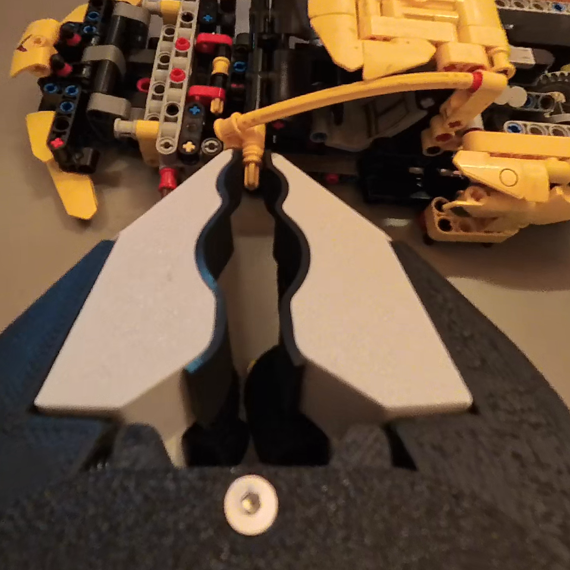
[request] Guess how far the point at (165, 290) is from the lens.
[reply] Close to 8.4 cm.
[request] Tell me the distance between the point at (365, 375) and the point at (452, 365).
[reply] Around 1.4 cm, point to point.
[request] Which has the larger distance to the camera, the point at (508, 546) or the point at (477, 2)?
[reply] The point at (477, 2) is further.
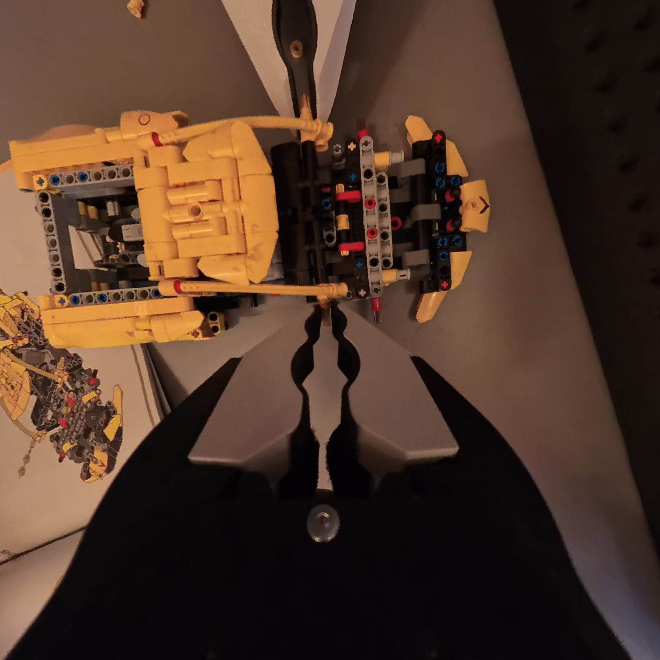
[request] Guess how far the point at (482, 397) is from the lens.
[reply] Close to 18.6 cm.
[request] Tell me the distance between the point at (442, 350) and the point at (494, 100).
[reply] Around 15.6 cm, point to point.
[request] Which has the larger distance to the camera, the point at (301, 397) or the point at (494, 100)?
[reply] The point at (494, 100) is further.
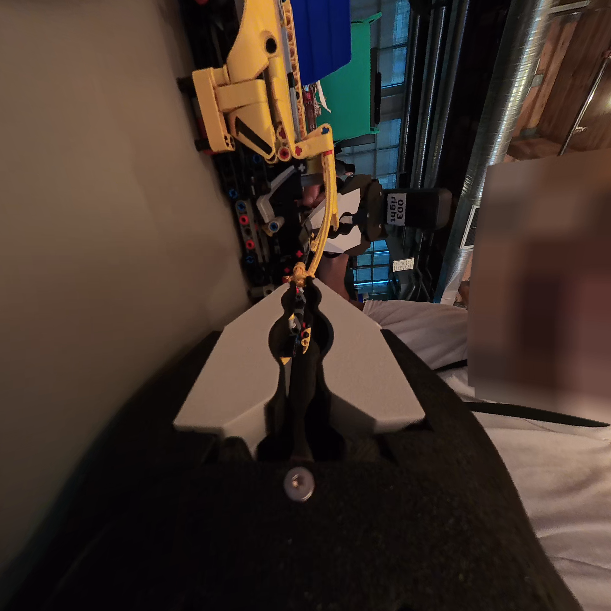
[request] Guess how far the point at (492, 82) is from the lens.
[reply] Close to 287.3 cm.
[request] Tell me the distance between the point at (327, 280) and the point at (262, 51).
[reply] Around 38.3 cm, point to point.
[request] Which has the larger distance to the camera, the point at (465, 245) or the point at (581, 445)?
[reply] The point at (465, 245) is further.
